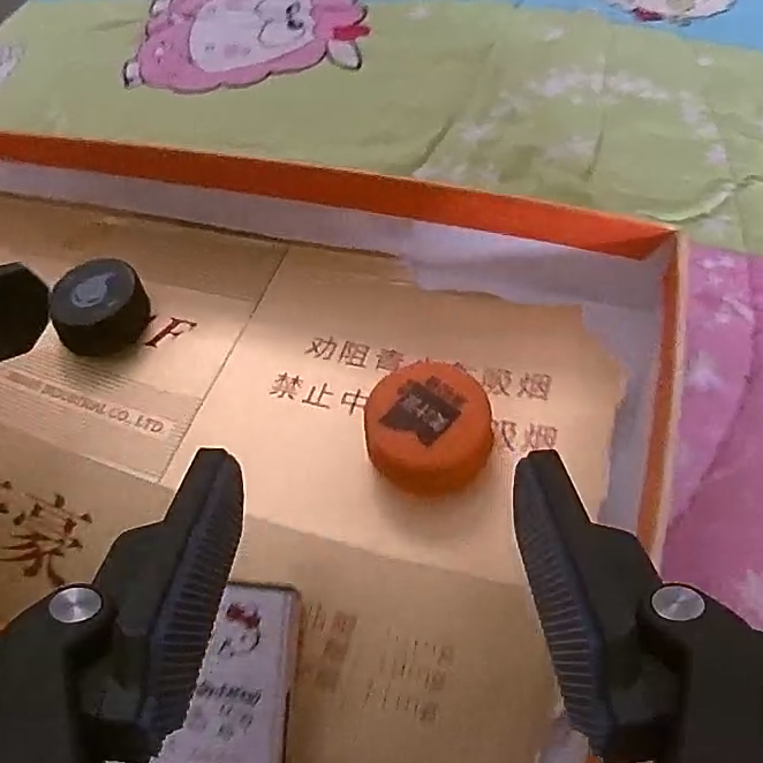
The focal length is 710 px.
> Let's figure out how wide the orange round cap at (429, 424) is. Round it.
Roughly 3 centimeters.
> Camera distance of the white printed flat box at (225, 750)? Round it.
Roughly 12 centimeters.
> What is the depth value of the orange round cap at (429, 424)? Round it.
Roughly 16 centimeters.
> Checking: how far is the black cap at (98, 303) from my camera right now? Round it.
Roughly 19 centimeters.
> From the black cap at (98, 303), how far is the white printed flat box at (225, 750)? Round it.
Roughly 12 centimeters.
